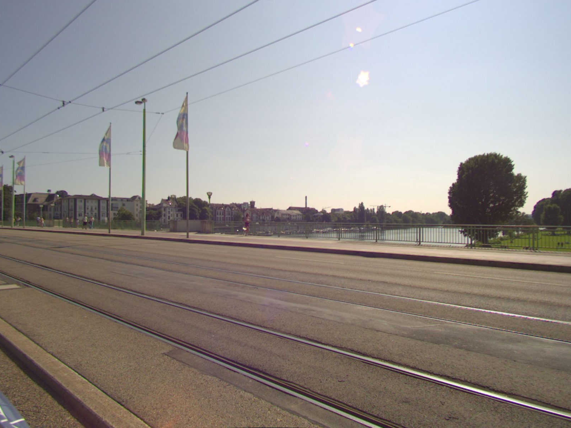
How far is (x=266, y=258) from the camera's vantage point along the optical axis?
45.4 feet

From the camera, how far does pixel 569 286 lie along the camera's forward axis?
8400 millimetres

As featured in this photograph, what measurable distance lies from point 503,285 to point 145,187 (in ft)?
85.3

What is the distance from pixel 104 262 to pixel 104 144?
24.0m

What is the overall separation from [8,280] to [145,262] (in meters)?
3.86

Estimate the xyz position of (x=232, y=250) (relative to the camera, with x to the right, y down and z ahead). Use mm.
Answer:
(-2671, 1777, 17830)

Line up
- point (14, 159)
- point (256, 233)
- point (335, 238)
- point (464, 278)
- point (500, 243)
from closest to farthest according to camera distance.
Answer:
point (464, 278), point (500, 243), point (335, 238), point (256, 233), point (14, 159)

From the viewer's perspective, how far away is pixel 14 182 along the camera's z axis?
5264 centimetres

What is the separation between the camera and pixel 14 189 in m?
52.5

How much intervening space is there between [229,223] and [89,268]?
1892cm

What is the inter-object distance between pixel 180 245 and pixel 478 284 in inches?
657

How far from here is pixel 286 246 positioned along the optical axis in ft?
59.4

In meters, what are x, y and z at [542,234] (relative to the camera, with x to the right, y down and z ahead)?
(11.18, 0.88, 15.98)

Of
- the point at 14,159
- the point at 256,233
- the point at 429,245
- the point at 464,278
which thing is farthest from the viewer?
the point at 14,159

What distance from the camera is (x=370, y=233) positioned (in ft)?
68.7

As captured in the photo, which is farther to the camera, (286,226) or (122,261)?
(286,226)

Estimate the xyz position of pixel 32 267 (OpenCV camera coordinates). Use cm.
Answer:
(-733, 150, 1002)

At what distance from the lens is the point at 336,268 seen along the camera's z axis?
11.0 metres

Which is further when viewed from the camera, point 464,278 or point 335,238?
point 335,238

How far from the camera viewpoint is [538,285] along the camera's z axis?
8.38 metres

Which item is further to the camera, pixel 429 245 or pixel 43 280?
pixel 429 245

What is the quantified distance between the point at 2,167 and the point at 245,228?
52997mm

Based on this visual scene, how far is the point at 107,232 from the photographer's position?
115 feet
